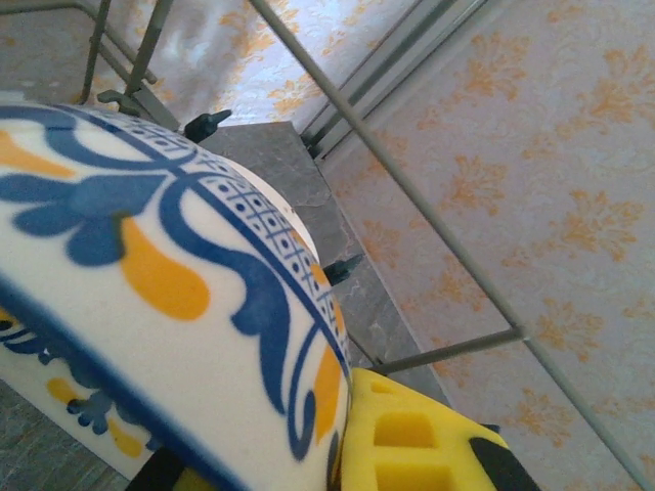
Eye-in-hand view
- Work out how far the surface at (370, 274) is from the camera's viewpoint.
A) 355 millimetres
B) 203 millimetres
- A) 355 millimetres
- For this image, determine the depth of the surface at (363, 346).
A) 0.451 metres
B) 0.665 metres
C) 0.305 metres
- C) 0.305 metres
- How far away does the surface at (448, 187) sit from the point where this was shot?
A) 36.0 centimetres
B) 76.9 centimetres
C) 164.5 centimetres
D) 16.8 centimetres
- A) 36.0 centimetres
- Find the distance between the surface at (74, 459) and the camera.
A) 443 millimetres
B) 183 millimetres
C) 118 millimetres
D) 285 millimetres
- B) 183 millimetres
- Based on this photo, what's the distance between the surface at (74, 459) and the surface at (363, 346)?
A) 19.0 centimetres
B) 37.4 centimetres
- A) 19.0 centimetres
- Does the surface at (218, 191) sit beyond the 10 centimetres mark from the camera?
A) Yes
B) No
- B) No
